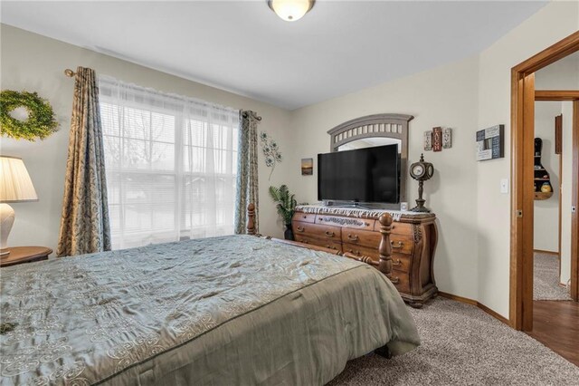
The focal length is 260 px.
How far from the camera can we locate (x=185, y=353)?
0.86 m

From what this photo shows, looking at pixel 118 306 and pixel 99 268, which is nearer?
pixel 118 306

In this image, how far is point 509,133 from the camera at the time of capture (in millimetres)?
2305

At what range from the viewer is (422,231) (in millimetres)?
2668

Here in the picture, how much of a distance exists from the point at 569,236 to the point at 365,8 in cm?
341

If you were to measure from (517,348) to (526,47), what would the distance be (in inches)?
94.6

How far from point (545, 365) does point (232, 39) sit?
11.5 ft

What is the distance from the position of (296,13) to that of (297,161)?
2761mm

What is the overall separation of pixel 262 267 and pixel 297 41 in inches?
81.7

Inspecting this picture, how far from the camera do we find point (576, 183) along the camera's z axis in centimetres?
277

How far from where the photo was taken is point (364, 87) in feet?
11.7

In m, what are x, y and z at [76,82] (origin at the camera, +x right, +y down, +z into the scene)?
(-2.04, -1.05, 2.48)

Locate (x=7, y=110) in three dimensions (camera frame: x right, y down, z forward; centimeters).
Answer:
(-235, -69, 216)

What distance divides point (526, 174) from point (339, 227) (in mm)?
1849

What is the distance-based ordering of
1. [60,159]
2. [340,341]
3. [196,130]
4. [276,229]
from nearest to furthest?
1. [340,341]
2. [60,159]
3. [196,130]
4. [276,229]

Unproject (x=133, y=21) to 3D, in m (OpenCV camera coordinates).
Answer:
(-1.30, -1.43, 2.16)

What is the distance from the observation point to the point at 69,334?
86 centimetres

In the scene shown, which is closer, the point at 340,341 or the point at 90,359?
the point at 90,359

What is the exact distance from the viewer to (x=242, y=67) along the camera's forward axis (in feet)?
9.78

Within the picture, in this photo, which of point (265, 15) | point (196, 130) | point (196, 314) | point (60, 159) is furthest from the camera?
point (196, 130)

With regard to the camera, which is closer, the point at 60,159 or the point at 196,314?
the point at 196,314

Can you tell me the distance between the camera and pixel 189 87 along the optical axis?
10.9ft

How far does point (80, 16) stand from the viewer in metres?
2.12
